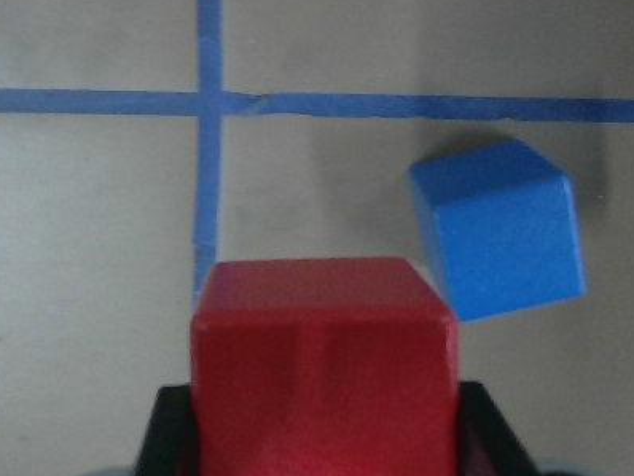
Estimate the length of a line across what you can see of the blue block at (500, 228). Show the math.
Real size ≈ 6.4 cm
Endpoints: (482, 149), (519, 309)
Size in the image = √((519 - 482)² + (309 - 149)²) = 164 px
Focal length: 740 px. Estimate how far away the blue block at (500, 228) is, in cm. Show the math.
Distance from the camera = focal length · real size / size in the image = 740 · 6.4 / 164 = 28.9 cm
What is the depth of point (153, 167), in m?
0.309
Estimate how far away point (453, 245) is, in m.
0.266
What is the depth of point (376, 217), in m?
0.316
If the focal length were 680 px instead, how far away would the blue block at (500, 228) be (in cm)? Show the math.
Distance from the camera = focal length · real size / size in the image = 680 · 6.4 / 164 = 26.5 cm
